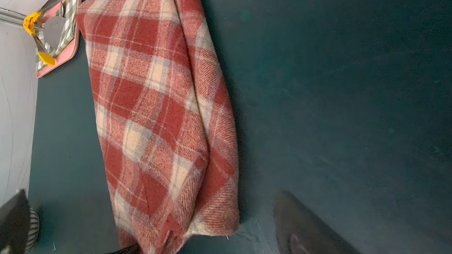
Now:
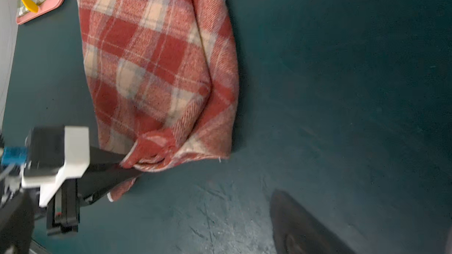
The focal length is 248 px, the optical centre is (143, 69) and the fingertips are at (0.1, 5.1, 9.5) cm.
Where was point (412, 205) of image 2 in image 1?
[447, 232]
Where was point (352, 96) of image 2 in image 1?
[362, 120]
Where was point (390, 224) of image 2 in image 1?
out of view
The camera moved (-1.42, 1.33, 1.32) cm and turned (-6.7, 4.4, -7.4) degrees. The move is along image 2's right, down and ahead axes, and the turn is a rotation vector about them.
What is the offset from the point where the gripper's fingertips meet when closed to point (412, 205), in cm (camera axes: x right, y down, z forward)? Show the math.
Match in image 1: (447, 232)
Lens distortion: small
Without the rotation = (447, 232) rotated by (6.7, -4.4, 7.4) degrees = (368, 213)
Shift in x = 368 - 412 = -44 px
Pixels from centre = 368 - 143 = 225 px
Depth = (focal length * move right - pixels from centre * move ahead) / shift = (248 * (-1.42) - 225 * 1.32) / (-44) = (-352.16 - 297) / (-44) = -649.16 / (-44) = 14.8 cm
Right of the camera ~ 16.1 cm
Down from the camera ~ 7.6 cm
From the fingertips = (right, down, depth) - fingertips = (16.1, 7.6, 14.8) - (0.1, 5.1, 9.5) = (16.0, 2.5, 5.3) cm
Would the fingertips close on that exact spot? no
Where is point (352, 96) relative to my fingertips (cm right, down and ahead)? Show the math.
Match in image 1: (362, 120)
Lens distortion: small
Without the rotation = (362, 120) rotated by (6.7, -4.4, 7.4) degrees = (320, 113)
Shift in x = 320 - 352 = -32 px
Pixels from centre = 320 - 143 = 177 px
Depth = (focal length * move right - pixels from centre * move ahead) / shift = (248 * (-1.42) - 177 * 1.32) / (-32) = (-352.16 - 233.64) / (-32) = -585.8 / (-32) = 18.3 cm
Right of the camera = (x - centre x) * depth / focal length = (352 - 143) * 18.3 / 248 = 15.4 cm
Down from the camera = (y - centre y) * depth / focal length = (96 - 69) * 18.3 / 248 = 2.0 cm
From the fingertips = (right, down, depth) - fingertips = (15.4, 2.0, 18.3) - (0.1, 5.1, 9.5) = (15.3, -3.1, 8.8) cm
Would the fingertips close on that exact spot? no
